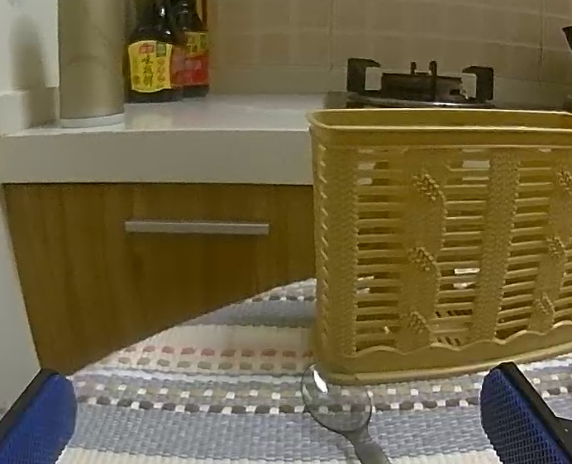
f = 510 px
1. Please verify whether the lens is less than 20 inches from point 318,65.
No.
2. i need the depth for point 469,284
Approx. 280 millimeters.
